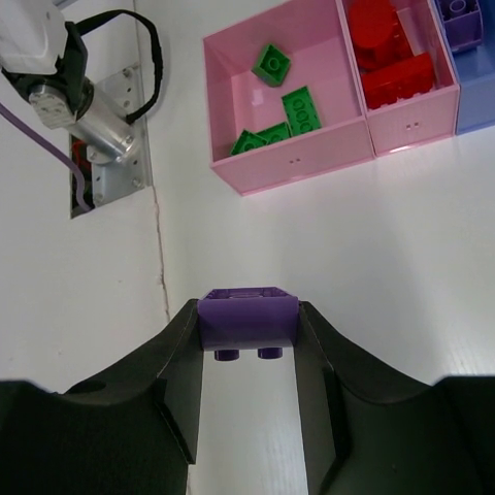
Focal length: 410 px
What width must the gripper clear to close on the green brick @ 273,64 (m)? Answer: about 0.037 meters
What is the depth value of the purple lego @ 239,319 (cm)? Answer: about 13.2 centimeters
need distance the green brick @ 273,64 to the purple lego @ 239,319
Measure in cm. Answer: about 40.3 centimeters
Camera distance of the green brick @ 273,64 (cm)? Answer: about 45.8 centimeters
